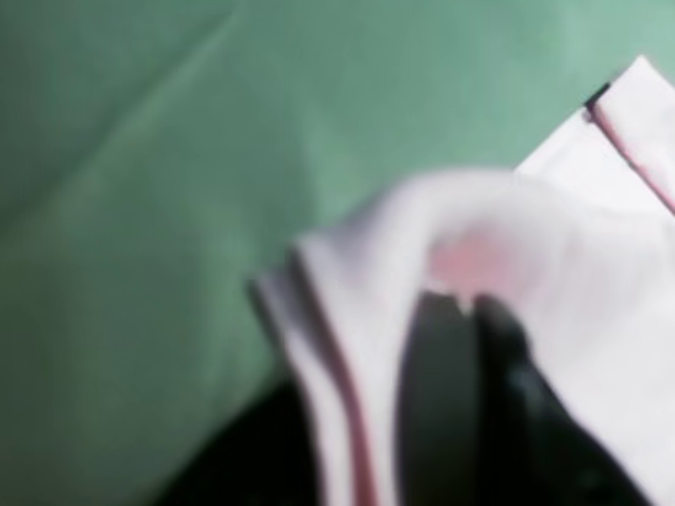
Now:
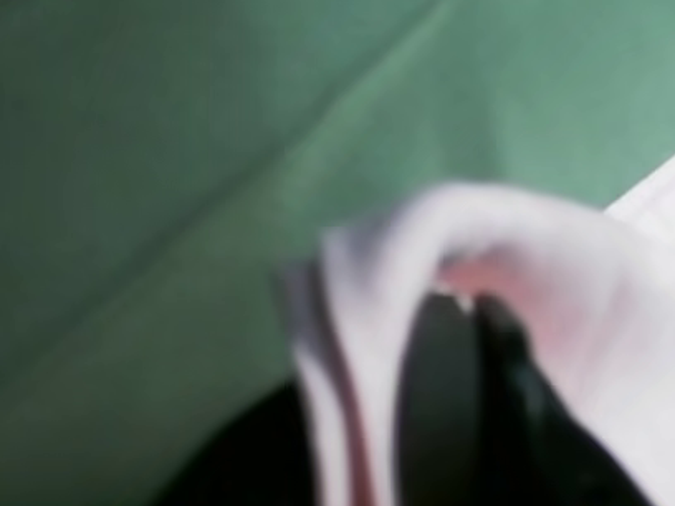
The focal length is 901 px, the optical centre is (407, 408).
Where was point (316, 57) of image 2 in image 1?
[98, 74]
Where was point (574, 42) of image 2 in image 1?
[381, 42]
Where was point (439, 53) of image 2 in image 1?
[234, 62]
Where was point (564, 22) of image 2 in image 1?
[370, 22]
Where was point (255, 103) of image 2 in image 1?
[31, 127]
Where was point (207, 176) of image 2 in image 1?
out of view
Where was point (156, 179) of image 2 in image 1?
out of view
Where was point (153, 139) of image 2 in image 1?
out of view
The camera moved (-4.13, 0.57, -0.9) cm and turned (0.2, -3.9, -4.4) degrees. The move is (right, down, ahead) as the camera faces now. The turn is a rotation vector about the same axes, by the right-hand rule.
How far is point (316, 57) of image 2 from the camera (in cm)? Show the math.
In image 1: (98, 74)
Lens distortion: small
Without the rotation = (98, 74) rotated by (-0.2, 3.9, 4.4) degrees = (191, 64)
Parallax in x = 191 - 316 = -125 px
Pixels from centre = 191 - 407 = -216 px
Depth = (focal length · move right - pixels from centre · move ahead) / parallax = (901 · (-4.13) - (-216) · (-0.9)) / (-125) = (-3721.13 - 194.4) / (-125) = -3915.53 / (-125) = 31.3 cm
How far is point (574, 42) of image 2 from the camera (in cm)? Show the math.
In image 1: (381, 42)
Lens distortion: small
Without the rotation = (381, 42) rotated by (-0.2, 3.9, 4.4) degrees = (470, 47)
Parallax in x = 470 - 574 = -104 px
Pixels from centre = 470 - 407 = 63 px
Depth = (focal length · move right - pixels from centre · move ahead) / parallax = (901 · (-4.13) - 63 · (-0.9)) / (-104) = (-3721.13 - (-56.7)) / (-104) = -3664.43 / (-104) = 35.2 cm
